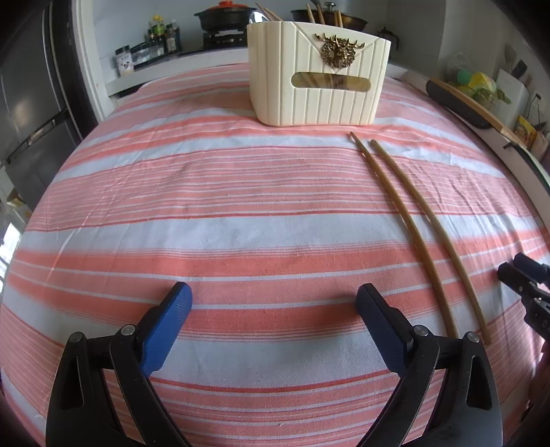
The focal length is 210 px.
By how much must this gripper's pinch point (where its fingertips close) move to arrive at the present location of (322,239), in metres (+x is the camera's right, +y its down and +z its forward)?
(0.032, -0.027, 0.002)

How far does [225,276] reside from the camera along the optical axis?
0.12m

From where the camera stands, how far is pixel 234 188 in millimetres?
159

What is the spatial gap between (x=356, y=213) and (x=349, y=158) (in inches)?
2.67

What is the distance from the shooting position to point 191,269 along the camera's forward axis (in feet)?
0.39

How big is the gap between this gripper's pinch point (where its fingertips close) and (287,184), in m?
0.08

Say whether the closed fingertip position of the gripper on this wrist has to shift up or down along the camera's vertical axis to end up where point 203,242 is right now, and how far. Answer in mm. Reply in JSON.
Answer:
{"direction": "up", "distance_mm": 25}

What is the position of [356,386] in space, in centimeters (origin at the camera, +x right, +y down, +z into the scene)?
(4.2, 8.0, 7.9)

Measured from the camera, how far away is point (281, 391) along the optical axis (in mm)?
80

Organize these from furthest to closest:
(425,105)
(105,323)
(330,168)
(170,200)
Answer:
(425,105) → (330,168) → (170,200) → (105,323)

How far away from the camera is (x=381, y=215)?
5.70 inches

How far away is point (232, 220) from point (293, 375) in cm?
10.2

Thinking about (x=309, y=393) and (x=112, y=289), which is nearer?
(x=309, y=393)

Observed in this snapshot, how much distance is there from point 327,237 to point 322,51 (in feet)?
0.60

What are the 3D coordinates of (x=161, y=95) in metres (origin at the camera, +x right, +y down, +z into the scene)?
(-0.232, -0.275, 0.332)

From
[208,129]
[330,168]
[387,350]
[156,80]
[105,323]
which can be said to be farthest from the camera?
[156,80]

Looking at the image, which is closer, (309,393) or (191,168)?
(309,393)

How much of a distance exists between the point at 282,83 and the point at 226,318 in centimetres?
21.1

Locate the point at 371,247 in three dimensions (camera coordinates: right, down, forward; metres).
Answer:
(0.064, 0.013, 0.128)

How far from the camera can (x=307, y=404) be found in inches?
2.96

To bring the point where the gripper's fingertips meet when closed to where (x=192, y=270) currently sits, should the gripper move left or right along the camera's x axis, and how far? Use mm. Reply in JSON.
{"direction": "left", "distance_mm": 48}

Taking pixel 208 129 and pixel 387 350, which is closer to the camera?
pixel 387 350

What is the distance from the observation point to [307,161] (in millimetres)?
180

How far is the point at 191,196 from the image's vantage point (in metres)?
0.15

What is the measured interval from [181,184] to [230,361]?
137 mm

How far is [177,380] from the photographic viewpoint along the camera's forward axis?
8.0 centimetres

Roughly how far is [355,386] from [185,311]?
9.6 centimetres
